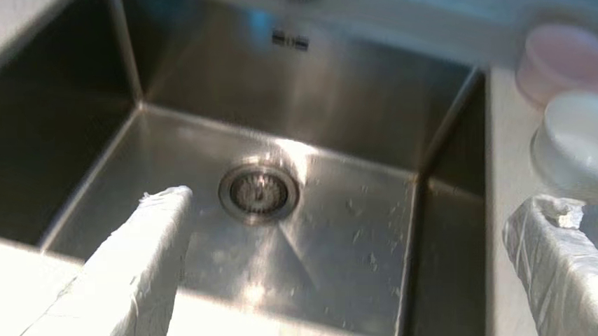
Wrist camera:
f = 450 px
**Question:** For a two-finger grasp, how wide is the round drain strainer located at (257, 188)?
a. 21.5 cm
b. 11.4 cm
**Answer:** b

